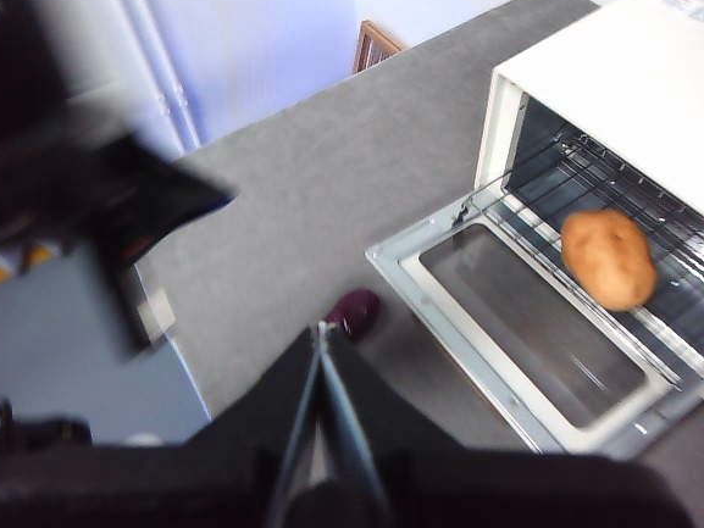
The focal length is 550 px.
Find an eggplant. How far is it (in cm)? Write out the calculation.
Pixel: (352, 310)
Endpoints: (340, 299), (373, 326)
Size in the image = sqrt((373 - 340)^2 + (326 - 299)^2) = 43 px
Real size: about 4.4 cm
Distance = focal length * real size / size in the image = 550 * 4.4 / 43 = 56.3 cm
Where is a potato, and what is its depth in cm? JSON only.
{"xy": [610, 260], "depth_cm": 44.3}
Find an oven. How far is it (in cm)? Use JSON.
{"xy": [608, 78], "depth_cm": 45.8}
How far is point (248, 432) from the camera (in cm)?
8.2
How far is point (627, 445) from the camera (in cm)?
48.8
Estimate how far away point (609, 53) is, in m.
0.476
